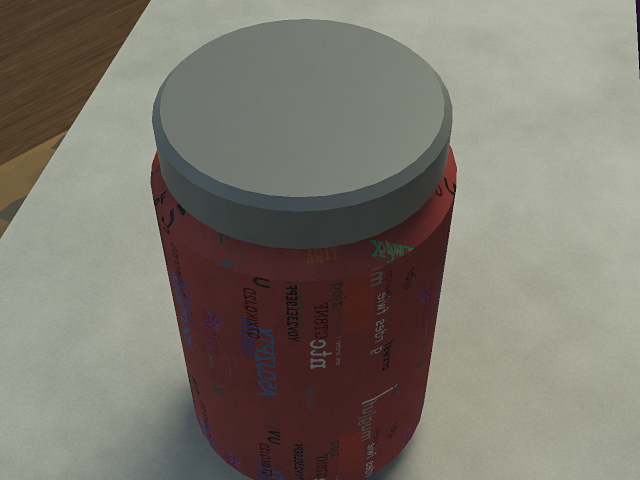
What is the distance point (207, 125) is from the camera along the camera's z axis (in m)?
0.190

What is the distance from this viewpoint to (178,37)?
1.374 feet

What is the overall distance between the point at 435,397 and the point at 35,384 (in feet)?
0.423

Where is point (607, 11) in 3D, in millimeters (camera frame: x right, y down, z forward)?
(141, -112, 432)

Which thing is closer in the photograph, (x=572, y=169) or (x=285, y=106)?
(x=285, y=106)

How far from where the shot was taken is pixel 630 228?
1.090ft

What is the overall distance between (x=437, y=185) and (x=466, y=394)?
0.358 feet

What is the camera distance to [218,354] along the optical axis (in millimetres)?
216

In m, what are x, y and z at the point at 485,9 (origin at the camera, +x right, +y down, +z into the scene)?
(0.081, -0.113, 0.434)

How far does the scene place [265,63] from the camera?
20.5 cm

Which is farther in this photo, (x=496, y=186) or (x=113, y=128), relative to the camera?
(x=113, y=128)

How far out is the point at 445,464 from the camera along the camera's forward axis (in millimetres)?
266

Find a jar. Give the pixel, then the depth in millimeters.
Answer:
(305,241), 181 millimeters

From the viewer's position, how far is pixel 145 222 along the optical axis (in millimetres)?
335

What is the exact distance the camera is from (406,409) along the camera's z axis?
245 millimetres

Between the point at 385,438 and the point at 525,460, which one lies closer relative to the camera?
the point at 385,438

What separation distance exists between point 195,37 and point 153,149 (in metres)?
0.081

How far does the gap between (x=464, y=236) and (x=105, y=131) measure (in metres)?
0.157
